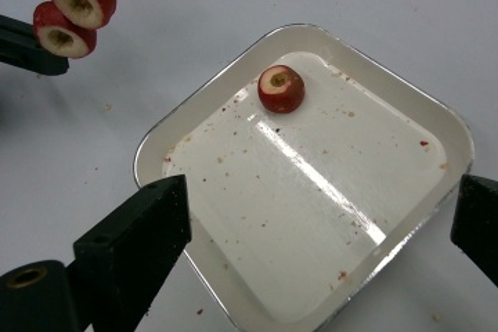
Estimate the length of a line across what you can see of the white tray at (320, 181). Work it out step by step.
Actual size: about 15.1 cm
Opposite edges: (195, 269), (394, 74)
Size in the image = sqrt((394 - 195)^2 + (269 - 74)^2) = 279 px
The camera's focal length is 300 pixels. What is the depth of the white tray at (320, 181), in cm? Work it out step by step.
Distance from the camera = focal length * actual size / size in the image = 300 * 15.1 / 279 = 16.2 cm
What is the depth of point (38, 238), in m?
0.194
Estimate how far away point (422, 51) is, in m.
0.196
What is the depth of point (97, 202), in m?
0.197
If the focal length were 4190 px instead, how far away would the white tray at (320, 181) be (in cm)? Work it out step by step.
Distance from the camera = focal length * actual size / size in the image = 4190 * 15.1 / 279 = 226.8 cm
